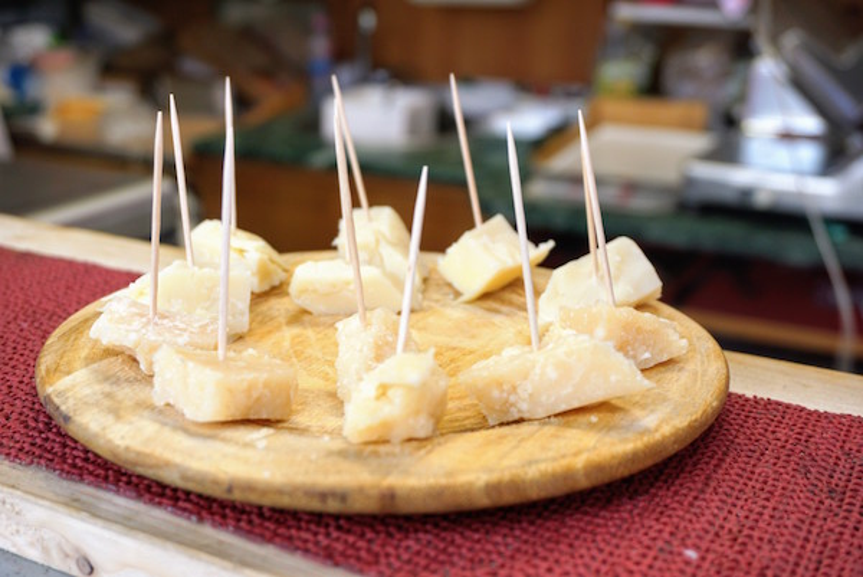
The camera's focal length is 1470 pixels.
Tip to tip, the round wooden board at (381, 466) measures about 15.7cm.
Side to side, the width of the wooden toothpick at (225, 255) is about 0.2cm.
The image puts the round wooden board at (381, 466) at a depth of 33.5cm.
